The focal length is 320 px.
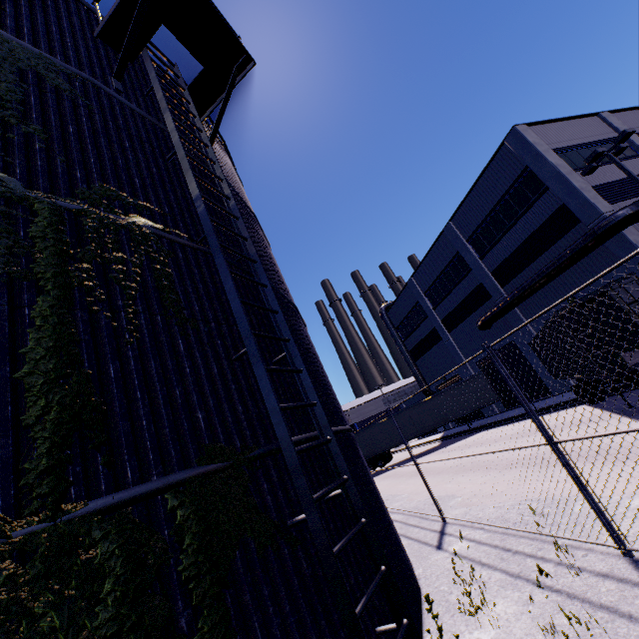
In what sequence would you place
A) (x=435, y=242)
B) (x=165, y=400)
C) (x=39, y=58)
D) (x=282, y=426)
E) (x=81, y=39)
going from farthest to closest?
(x=435, y=242)
(x=81, y=39)
(x=39, y=58)
(x=282, y=426)
(x=165, y=400)

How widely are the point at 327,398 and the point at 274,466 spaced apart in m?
2.69

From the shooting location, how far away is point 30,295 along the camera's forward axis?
110 inches

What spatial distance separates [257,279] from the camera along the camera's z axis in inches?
205

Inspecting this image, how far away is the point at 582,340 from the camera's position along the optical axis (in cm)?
966

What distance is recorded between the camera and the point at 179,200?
5.17m

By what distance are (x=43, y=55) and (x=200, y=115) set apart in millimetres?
3759

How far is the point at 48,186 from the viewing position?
351 cm

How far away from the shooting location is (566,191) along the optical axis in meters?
17.9

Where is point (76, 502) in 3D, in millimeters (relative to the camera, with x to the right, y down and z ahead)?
(-1706, 1286, 2242)

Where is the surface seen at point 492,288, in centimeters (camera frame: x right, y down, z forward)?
(1321, -240, 2436)

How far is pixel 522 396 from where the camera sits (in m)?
4.89

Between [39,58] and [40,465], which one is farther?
[39,58]

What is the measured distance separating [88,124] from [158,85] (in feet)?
7.44

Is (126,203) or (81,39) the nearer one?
(126,203)

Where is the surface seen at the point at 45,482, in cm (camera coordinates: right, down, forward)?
(-186, 111, 216)

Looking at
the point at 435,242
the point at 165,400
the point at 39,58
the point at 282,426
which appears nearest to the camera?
the point at 165,400

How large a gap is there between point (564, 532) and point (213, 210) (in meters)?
7.98

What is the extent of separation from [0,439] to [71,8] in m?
8.00

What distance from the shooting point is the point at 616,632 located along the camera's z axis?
10.4ft

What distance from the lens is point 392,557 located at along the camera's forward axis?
497 cm

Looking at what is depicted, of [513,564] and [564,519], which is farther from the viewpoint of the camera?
[564,519]

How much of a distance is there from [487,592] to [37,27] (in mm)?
10953
